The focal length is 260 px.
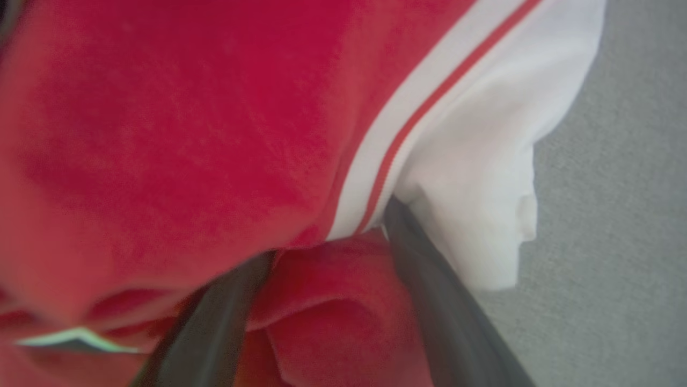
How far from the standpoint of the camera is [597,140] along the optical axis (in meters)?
0.10

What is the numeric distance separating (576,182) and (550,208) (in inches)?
0.60

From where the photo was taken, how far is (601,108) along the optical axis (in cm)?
9.5

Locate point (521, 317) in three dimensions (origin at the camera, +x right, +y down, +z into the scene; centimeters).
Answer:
(6.9, 5.0, 9.7)

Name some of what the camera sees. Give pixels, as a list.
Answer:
- garment [161,134]

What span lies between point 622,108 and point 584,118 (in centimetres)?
2.0

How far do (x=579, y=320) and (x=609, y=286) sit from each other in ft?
0.07

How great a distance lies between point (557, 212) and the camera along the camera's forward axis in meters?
0.10

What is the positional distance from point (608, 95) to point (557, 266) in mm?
69

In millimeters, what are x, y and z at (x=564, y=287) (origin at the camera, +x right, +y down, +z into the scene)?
(91, 42, 102)

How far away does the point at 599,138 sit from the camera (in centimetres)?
9.6

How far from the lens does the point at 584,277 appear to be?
0.339 ft

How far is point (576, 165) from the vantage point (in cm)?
9.6

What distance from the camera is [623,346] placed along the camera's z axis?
0.11 metres

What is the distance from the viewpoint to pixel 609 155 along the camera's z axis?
9.8 centimetres
